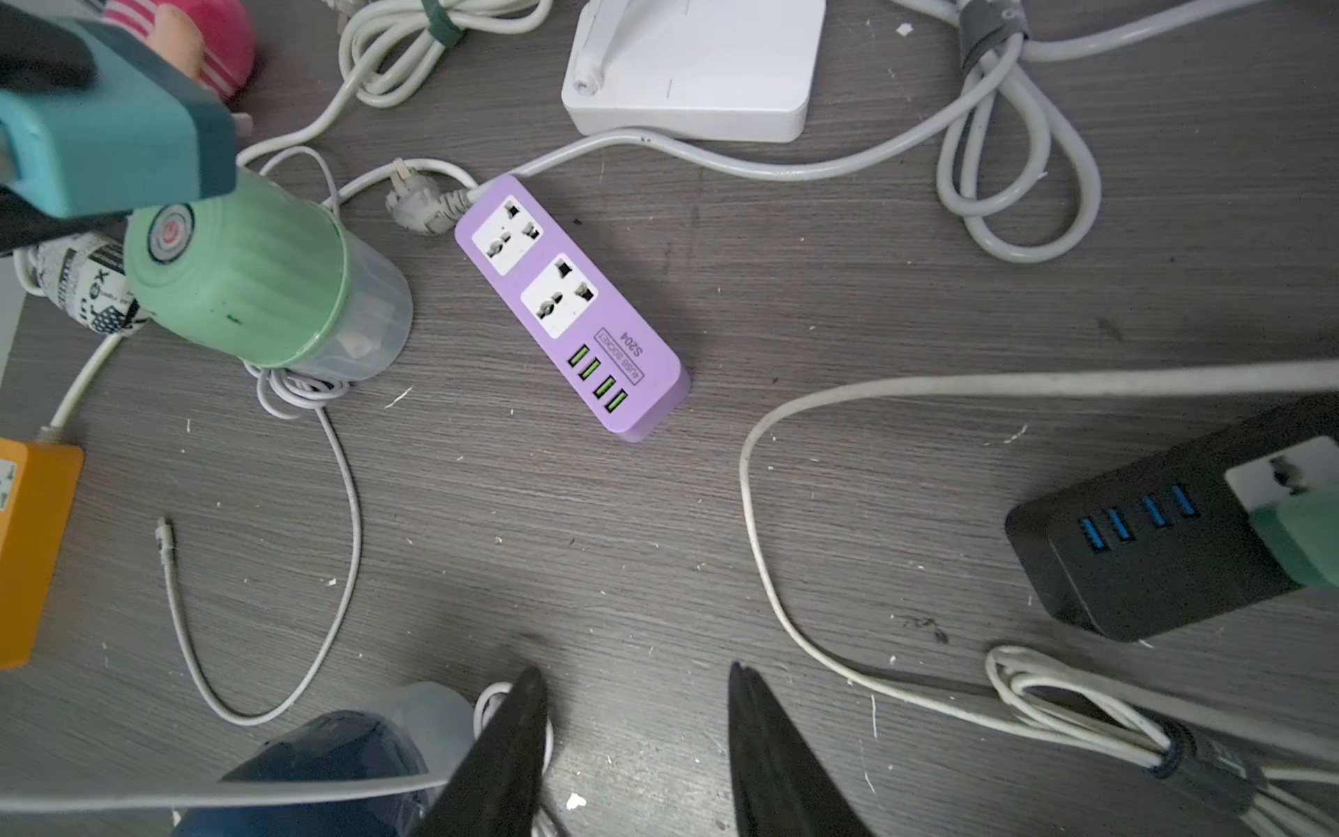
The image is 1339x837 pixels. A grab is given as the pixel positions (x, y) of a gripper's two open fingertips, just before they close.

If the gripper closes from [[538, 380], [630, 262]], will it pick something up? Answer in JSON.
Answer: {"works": true}

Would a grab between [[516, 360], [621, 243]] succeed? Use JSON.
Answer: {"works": true}

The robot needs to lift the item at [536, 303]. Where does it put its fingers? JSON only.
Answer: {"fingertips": [[532, 355], [618, 264]]}

